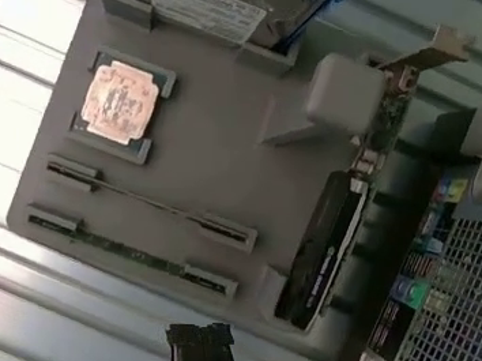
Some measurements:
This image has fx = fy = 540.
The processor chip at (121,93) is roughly 4 centimetres across.
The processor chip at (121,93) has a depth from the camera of 35 centimetres.
